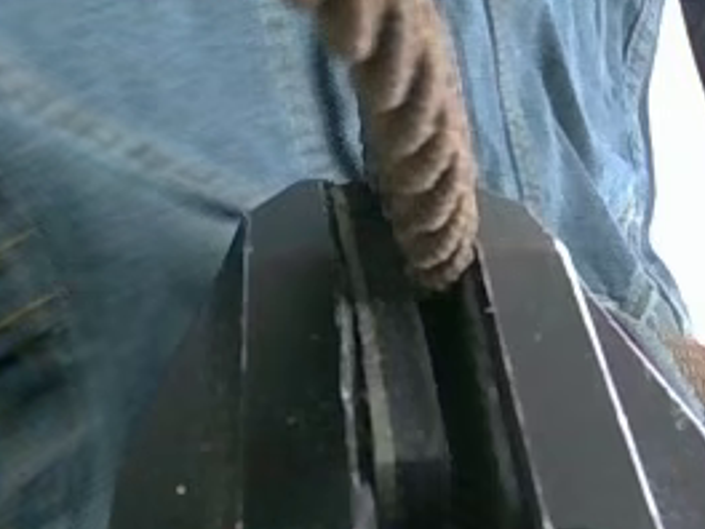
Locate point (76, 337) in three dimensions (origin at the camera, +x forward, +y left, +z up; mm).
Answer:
(124, 32, -8)

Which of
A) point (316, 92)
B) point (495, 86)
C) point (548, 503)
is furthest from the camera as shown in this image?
point (495, 86)

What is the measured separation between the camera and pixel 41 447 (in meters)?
0.120

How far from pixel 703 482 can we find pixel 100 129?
0.362 feet

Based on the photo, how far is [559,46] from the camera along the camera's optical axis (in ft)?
1.190

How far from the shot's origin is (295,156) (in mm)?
204

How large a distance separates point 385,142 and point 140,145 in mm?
101

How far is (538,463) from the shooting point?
0.061 meters

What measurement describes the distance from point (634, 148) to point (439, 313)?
381mm

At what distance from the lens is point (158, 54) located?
0.558 feet

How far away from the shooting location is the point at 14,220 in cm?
12.0

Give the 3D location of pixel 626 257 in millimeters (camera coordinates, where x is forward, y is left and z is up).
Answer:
(341, -87, 3)

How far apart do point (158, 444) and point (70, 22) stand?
4.12 inches

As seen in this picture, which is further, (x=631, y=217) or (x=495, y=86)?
(x=631, y=217)

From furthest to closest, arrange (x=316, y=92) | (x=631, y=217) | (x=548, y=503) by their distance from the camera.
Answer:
(x=631, y=217)
(x=316, y=92)
(x=548, y=503)

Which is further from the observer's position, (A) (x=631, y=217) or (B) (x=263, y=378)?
(A) (x=631, y=217)

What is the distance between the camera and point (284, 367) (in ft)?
0.211

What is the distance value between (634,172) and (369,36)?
0.385m

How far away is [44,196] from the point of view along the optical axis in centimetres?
12.5

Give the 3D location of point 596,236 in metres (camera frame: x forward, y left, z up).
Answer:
(0.340, -0.077, 0.009)

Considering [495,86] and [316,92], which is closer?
[316,92]

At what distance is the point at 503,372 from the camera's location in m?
0.065
